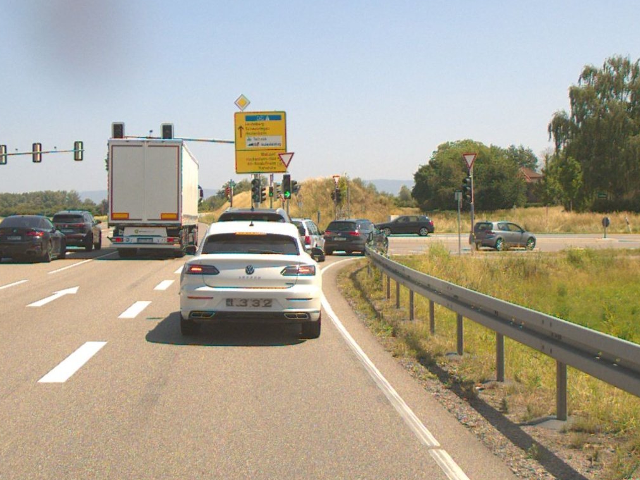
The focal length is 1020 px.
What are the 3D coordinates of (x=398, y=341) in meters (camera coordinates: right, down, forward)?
(0.96, 1.18, 12.62)

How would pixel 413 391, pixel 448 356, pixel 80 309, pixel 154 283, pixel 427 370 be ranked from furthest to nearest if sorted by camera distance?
pixel 154 283 → pixel 80 309 → pixel 448 356 → pixel 427 370 → pixel 413 391

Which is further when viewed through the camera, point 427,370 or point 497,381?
point 427,370

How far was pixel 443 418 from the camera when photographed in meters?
7.99

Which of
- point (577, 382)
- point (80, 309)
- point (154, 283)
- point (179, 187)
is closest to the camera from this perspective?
point (577, 382)

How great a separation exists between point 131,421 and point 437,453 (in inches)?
92.1

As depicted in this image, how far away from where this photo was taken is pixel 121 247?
36.9 m

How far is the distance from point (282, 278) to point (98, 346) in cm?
232

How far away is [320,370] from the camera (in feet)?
33.6

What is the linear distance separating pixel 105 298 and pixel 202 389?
1004cm

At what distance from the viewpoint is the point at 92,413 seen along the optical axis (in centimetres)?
790

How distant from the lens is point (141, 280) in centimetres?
2424

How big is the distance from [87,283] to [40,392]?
1439cm

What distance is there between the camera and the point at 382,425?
7.63 meters

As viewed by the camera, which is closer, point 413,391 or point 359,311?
point 413,391

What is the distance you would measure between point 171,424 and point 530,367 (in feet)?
13.5

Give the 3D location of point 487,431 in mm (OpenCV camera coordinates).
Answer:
(1239, 1350, 7658)

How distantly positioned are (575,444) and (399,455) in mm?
1344

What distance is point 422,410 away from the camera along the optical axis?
27.1 ft

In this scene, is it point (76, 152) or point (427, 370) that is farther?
point (76, 152)

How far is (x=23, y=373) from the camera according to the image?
9.79 metres

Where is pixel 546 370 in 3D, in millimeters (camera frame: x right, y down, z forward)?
(2255, 1248, 10378)

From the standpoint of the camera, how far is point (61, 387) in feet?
29.6
